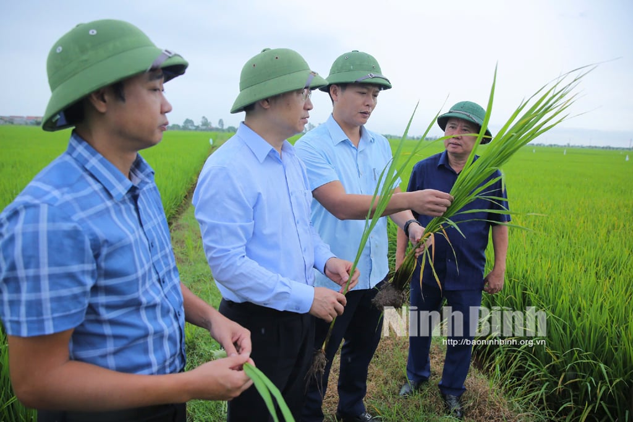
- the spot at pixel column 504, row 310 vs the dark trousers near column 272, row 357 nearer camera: dark trousers near column 272, row 357
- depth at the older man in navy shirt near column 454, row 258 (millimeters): 2196
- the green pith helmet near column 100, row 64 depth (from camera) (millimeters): 971
